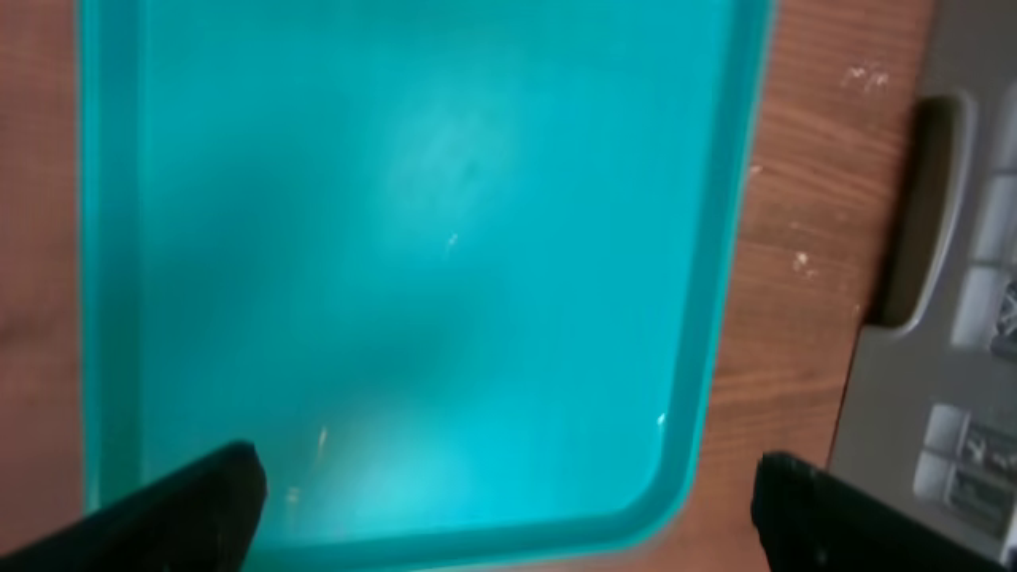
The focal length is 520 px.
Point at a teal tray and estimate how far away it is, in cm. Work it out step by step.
Pixel: (410, 185)
Edges: (83, 285), (725, 285)
Span in pixels = 725 - 83 = 642 px
Real span ≈ 30.2 cm
Depth = focal length · real span / span in pixels = 520 · 30.2 / 642 = 24.5 cm
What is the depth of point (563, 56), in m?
0.25
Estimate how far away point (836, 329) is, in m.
0.35
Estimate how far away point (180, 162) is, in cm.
21.1
